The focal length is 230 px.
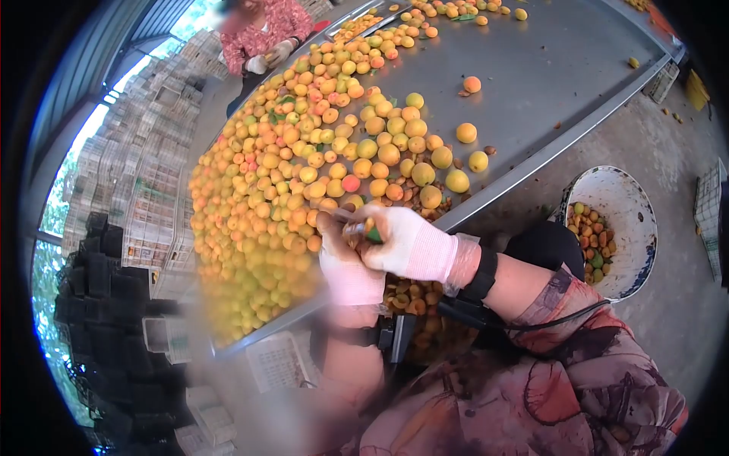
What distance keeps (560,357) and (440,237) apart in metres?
0.214

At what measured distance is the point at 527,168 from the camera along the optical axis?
1.105ft

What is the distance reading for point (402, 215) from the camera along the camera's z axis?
0.255m

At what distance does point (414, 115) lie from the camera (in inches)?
18.43

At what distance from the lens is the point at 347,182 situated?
1.656 ft

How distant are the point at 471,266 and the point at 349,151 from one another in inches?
15.61

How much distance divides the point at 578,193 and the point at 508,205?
10.64 inches

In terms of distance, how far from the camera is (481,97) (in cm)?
42.9

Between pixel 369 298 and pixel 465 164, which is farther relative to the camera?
pixel 465 164

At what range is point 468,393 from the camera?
0.745ft

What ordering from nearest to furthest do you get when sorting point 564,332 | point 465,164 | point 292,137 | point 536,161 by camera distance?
1. point 564,332
2. point 536,161
3. point 465,164
4. point 292,137

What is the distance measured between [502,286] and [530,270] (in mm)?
41

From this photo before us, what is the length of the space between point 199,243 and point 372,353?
0.808 meters

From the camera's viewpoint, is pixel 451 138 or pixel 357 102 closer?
pixel 451 138

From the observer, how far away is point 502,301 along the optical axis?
0.231 metres

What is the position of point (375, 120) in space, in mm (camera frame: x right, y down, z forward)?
(-14, -270, 503)

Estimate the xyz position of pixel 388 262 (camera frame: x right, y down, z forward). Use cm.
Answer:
(0.8, 3.0, 25.7)

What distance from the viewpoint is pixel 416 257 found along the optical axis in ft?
0.812

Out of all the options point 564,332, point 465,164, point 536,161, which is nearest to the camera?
point 564,332

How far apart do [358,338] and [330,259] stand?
102 mm

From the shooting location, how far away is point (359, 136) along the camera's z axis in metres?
0.561

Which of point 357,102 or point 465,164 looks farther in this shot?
point 357,102

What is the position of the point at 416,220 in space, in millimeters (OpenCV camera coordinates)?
(39, -16, 260)
